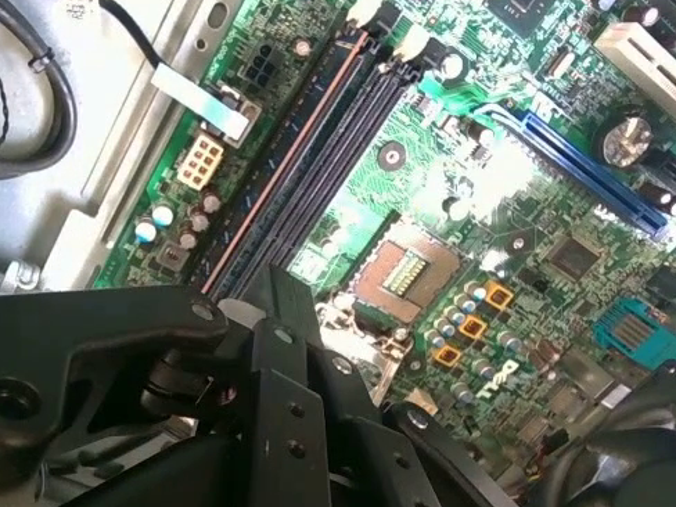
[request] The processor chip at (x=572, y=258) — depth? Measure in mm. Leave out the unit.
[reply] 251
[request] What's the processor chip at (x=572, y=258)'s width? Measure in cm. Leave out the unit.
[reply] 1.5
